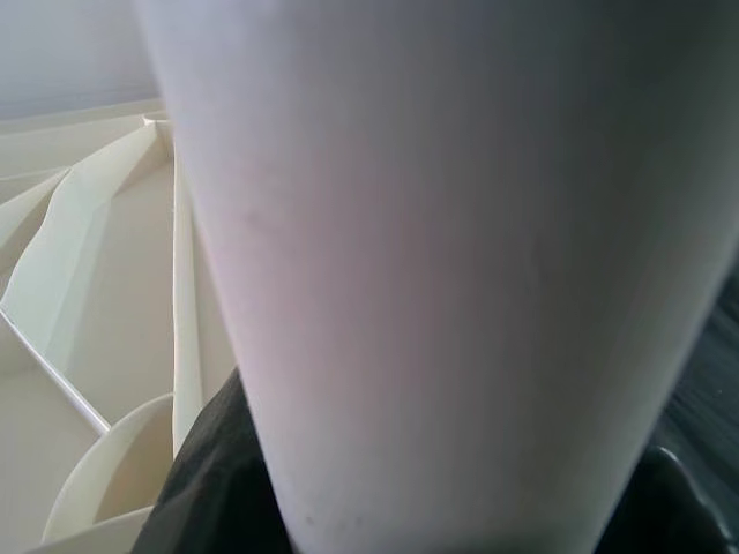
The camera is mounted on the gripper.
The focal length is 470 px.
> how far away is the spot at pixel x=477, y=399 from the camera in this shot
I need it in cm. Round it.
Roughly 5 cm from the viewpoint.
> how far away is the spot at pixel x=336, y=282 from the camera in this shot
I need it in cm. Round it.
Roughly 5 cm from the viewpoint.
> how far away is the leg at x=428, y=264 from the camera in this shot
I need it in cm. Round it.
Roughly 5 cm from the viewpoint.
> how far away is the spot at pixel x=72, y=296 from the camera in this shot
I need it in cm. Round it.
Roughly 19 cm from the viewpoint.
> how far away is the spot at pixel x=68, y=322 from the camera in this shot
I need it in cm. Round it.
Roughly 18 cm from the viewpoint.
> how far away is the spot at pixel x=353, y=20 from the camera in this shot
I need it in cm. Round it.
Roughly 4 cm from the viewpoint.
> Find which of the spot at pixel x=97, y=204 and the spot at pixel x=225, y=409 lies farther from the camera.
The more distant is the spot at pixel x=97, y=204.
> Next, the distance between the spot at pixel x=72, y=296 and the leg at x=428, y=264. I need it in cm. Round it.
It's about 20 cm.
